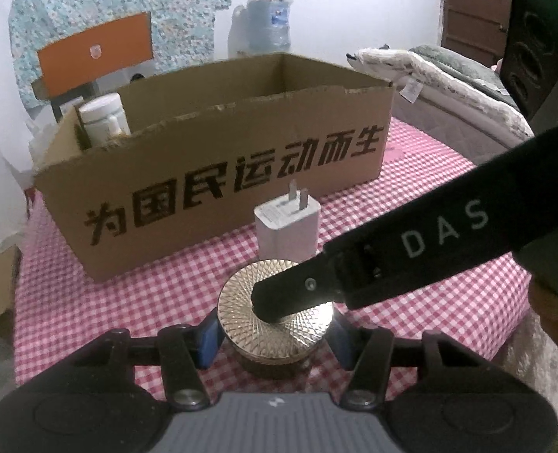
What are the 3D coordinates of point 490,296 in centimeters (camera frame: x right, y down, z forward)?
(17.7, 5.5, 19.1)

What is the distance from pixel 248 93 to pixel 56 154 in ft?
0.938

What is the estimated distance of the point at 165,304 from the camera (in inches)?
7.93

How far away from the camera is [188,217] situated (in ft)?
0.732

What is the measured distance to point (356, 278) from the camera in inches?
3.08

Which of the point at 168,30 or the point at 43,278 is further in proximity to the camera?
the point at 168,30

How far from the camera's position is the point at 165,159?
18.2 cm

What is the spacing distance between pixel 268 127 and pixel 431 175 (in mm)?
240

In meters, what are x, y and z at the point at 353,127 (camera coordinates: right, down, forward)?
(0.067, -0.090, 0.248)

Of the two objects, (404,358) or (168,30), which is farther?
(168,30)

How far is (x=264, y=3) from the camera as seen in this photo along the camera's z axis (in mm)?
1317

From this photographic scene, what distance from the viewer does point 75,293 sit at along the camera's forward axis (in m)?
0.204

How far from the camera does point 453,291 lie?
20.1cm

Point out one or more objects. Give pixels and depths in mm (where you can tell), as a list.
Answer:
- orange chair (94, 58): 773 mm
- open cardboard box (214, 181): 214 mm
- bed (455, 85): 541 mm
- water jug (268, 22)
- shiny gold patterned lid (269, 339): 114 mm
- white plug adapter (287, 228): 193 mm

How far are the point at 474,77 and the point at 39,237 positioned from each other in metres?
1.054

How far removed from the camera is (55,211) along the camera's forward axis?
0.509 feet

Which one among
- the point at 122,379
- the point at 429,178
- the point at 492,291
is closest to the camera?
the point at 122,379

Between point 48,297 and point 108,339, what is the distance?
0.646 ft
